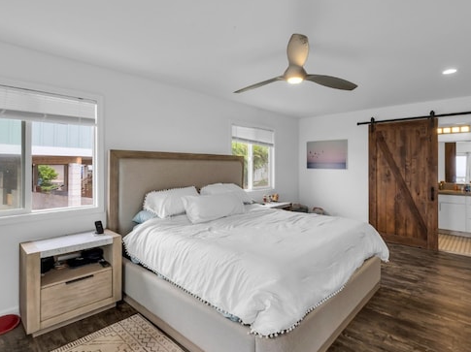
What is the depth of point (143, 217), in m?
3.03
